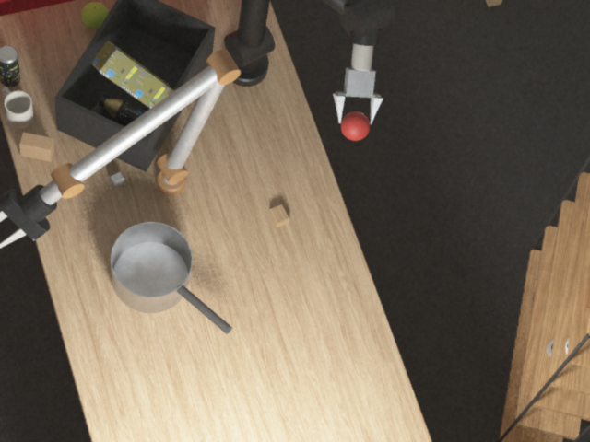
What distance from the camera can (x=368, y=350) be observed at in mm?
3763

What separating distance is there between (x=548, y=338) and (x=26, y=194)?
1491mm

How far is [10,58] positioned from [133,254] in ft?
1.94

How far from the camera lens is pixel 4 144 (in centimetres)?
457.6

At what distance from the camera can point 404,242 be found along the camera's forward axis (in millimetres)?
4589

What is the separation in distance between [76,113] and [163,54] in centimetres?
36.9

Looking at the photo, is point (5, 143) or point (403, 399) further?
point (5, 143)

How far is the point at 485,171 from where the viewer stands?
4722mm

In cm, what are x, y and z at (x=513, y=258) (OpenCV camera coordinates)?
(66.6, 11.4, 460.9)

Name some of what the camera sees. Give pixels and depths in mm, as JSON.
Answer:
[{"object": "mug", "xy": [17, 109], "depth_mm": 3927}]

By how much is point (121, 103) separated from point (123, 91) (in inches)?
3.52

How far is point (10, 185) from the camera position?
14.834 feet

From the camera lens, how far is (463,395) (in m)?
4.41

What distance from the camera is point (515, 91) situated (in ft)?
15.93

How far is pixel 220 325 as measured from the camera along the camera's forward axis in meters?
3.60

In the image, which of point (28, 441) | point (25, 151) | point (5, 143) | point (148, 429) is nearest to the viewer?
point (148, 429)

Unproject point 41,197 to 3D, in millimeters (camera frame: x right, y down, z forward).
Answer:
(-590, -55, 3507)
